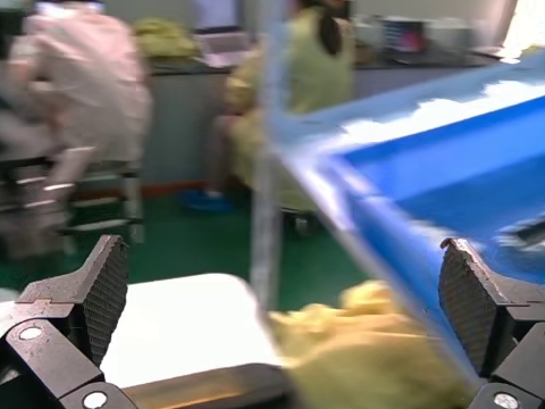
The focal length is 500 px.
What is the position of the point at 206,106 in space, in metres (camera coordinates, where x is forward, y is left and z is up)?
(2.607, 0.350, 0.513)

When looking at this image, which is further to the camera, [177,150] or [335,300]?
[177,150]

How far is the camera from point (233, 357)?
64.4 cm

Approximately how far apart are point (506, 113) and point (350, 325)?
348 mm

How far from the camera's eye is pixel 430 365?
0.639 metres

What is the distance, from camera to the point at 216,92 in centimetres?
258.9

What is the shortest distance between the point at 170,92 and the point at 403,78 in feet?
3.706

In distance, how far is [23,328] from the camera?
0.322 ft

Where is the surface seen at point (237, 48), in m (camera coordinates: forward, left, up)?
(2.379, 0.167, 0.741)

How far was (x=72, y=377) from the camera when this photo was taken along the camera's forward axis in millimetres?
84

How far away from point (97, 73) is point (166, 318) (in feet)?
4.636

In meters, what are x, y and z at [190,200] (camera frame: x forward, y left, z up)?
(2.596, 0.434, 0.020)

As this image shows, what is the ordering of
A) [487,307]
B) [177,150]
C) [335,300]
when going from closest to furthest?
[487,307]
[335,300]
[177,150]

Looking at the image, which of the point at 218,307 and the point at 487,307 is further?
the point at 218,307

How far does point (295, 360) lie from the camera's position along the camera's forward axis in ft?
2.245

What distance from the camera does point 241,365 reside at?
61.6 centimetres

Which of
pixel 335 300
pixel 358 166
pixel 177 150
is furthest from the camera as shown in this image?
pixel 177 150

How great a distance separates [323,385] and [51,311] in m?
0.612

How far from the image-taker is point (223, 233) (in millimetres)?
2399

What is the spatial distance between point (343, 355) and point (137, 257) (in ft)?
5.431

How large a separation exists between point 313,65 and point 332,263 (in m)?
0.889

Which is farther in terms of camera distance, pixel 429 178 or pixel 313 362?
pixel 313 362

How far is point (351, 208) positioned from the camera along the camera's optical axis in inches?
16.68
